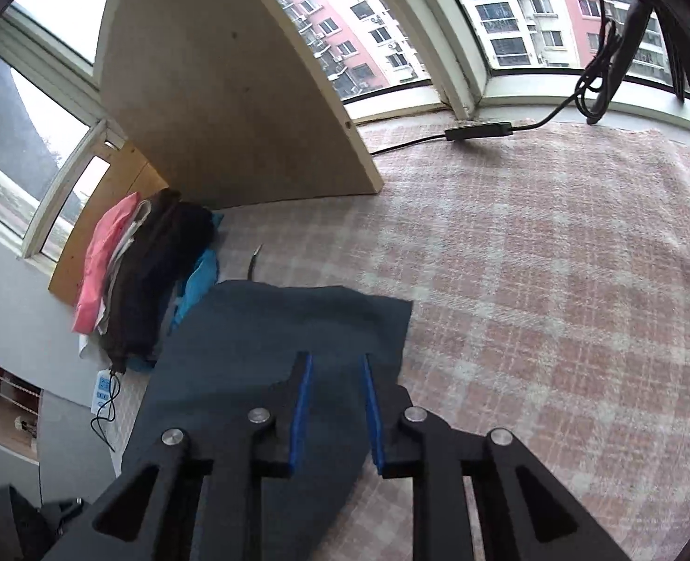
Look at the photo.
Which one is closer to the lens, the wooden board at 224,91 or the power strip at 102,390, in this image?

wooden board

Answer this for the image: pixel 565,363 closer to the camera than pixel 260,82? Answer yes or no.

Yes

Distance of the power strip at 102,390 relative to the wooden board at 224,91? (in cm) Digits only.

73.6

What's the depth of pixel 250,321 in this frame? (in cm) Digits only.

24.9

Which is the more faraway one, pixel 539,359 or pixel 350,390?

pixel 350,390

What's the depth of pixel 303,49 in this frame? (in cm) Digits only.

17.9

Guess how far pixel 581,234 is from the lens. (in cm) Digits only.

15.0

